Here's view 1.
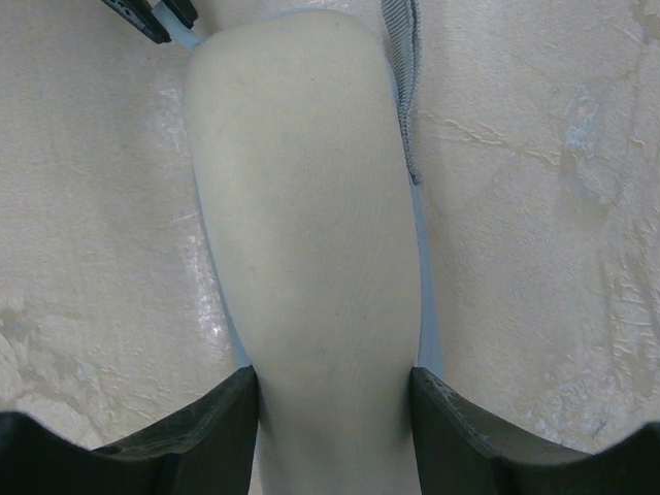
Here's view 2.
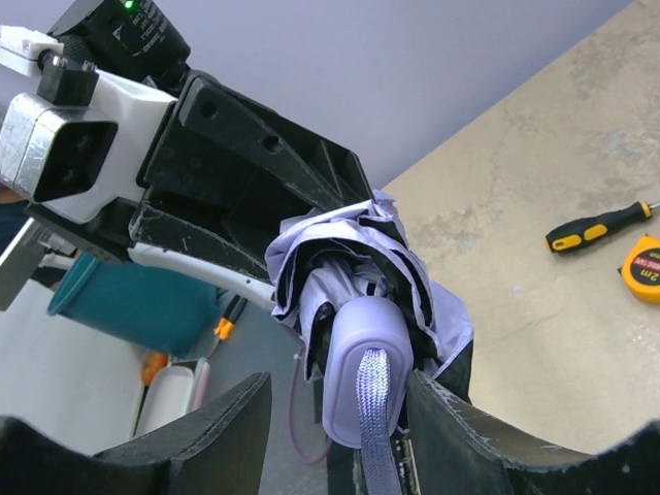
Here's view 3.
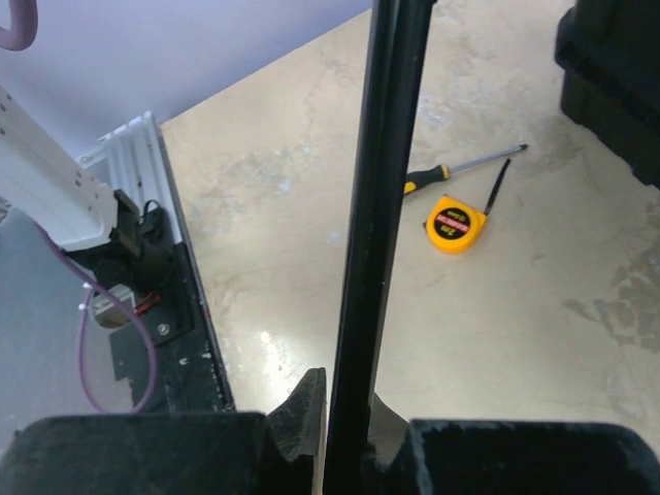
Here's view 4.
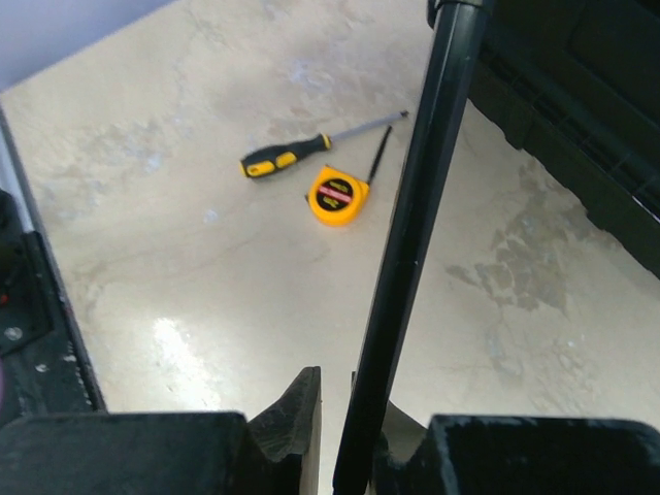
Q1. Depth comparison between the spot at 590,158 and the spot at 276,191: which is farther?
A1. the spot at 276,191

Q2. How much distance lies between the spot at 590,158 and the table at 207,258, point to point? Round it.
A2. 0.38 m

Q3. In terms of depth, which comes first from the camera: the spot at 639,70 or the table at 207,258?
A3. the spot at 639,70

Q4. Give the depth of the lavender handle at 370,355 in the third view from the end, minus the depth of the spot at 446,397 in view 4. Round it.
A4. -0.27 m

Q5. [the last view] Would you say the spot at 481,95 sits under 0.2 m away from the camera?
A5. no

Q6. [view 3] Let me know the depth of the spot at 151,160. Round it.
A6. 0.70 m

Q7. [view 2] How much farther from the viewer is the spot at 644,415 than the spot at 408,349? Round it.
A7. 0.22 m

